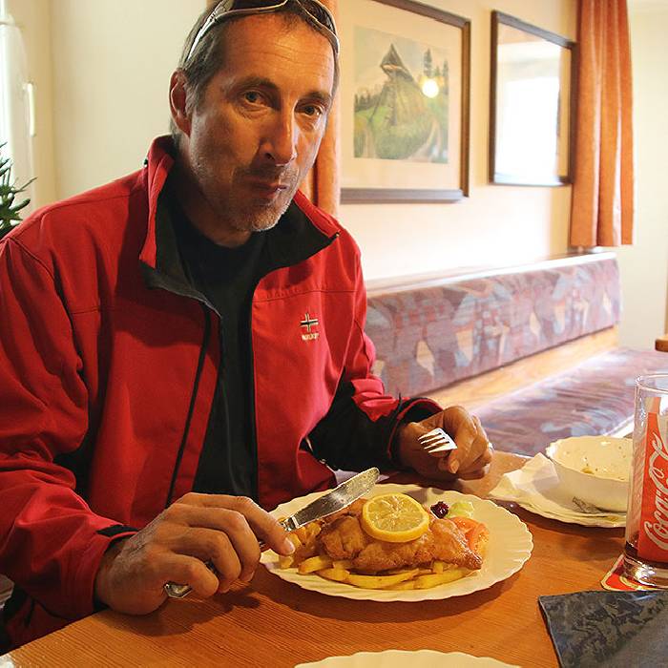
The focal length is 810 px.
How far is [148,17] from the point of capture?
2430 millimetres

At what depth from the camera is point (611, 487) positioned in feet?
3.60

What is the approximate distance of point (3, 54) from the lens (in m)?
2.46

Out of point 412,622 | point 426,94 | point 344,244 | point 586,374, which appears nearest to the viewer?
point 412,622

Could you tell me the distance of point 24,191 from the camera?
2545 mm

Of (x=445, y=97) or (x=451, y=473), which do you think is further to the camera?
(x=445, y=97)

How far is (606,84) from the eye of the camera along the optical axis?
457 cm

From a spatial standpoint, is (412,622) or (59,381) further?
(59,381)

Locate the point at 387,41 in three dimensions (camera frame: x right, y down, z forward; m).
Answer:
(0.20, -1.09, 3.02)

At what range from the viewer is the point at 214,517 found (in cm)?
86

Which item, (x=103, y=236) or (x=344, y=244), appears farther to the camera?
(x=344, y=244)

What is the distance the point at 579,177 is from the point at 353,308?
3337mm

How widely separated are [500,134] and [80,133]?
1.99 meters

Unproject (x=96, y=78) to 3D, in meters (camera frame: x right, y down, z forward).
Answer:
(-0.75, -0.81, 2.57)

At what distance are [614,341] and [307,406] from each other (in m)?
3.54

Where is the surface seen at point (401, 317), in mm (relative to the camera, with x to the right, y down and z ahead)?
(222, -55, 2678)

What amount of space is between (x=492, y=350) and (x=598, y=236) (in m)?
1.72

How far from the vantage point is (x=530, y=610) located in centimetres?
85

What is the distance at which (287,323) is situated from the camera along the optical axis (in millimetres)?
1390

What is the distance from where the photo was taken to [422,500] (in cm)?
117

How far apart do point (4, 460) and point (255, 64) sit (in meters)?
0.69

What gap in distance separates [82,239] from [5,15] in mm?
1664

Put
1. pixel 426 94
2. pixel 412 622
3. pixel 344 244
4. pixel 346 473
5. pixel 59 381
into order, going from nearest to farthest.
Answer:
pixel 412 622, pixel 59 381, pixel 344 244, pixel 346 473, pixel 426 94
